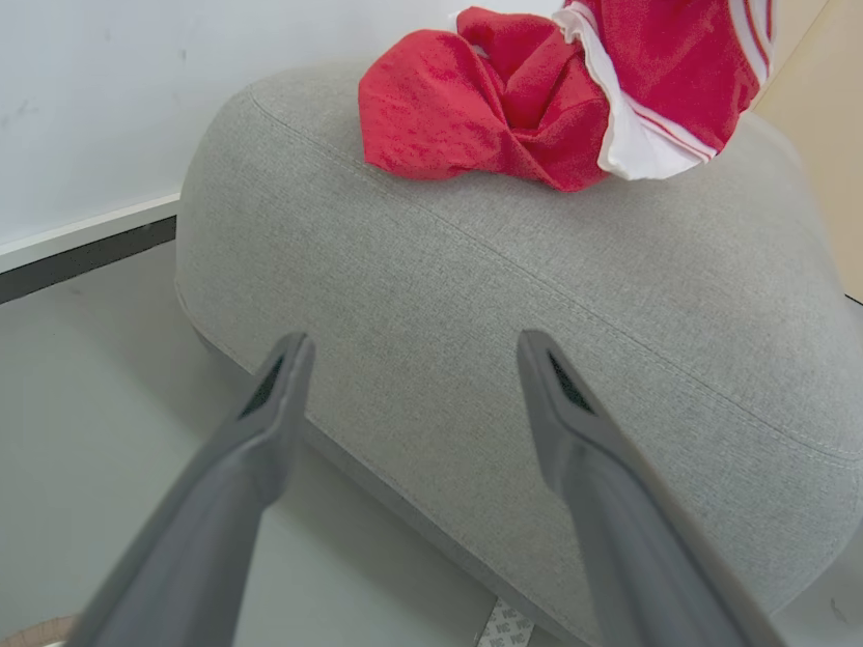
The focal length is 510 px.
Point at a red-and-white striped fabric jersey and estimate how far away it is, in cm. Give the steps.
Location: (673, 45)
Opposite edges: (387, 51), (770, 51)
Size in the image = 770 - 387 = 383 px
True size: about 23.1 cm
Depth = focal length * true size / size in the image = 510 * 23.1 / 383 = 30.8 cm
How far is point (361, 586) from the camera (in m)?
0.454
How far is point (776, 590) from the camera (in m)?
0.296
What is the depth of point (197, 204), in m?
0.416
